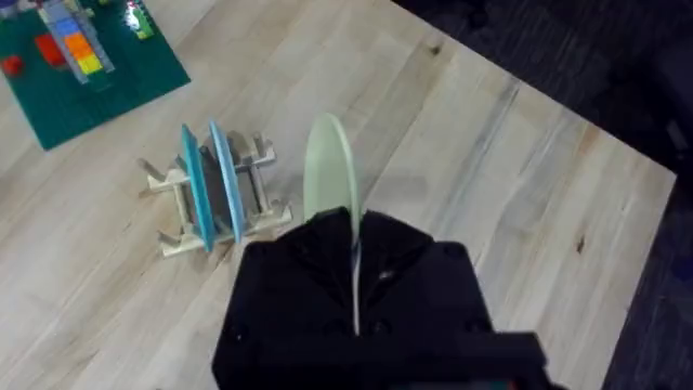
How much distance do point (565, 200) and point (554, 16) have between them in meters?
1.553

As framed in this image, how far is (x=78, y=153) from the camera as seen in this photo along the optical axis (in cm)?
40.6

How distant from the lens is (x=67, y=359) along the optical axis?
359mm

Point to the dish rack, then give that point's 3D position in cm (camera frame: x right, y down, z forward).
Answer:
(258, 212), at (-9.7, 2.5, 41.4)

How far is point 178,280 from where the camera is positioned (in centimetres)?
38.8

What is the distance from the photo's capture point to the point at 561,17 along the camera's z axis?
5.517ft

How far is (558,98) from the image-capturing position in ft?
5.178

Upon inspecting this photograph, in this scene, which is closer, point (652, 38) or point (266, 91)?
point (266, 91)

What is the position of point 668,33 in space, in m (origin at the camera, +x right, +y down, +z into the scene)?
(1.394, -0.687, 1.737)

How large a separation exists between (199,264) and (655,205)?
52.8cm

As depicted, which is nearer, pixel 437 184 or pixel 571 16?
pixel 437 184

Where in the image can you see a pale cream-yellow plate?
[328,174]

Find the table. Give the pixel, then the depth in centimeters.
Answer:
(509, 183), 46.0 centimeters

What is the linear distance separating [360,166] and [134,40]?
11.37 inches

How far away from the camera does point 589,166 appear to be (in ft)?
1.573

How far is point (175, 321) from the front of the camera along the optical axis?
37.8cm

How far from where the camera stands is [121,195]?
1.316ft

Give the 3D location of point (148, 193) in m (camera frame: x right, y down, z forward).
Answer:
(-0.207, 0.004, 0.405)

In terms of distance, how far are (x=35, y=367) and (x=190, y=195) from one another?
200mm

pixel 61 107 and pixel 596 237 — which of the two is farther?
pixel 596 237
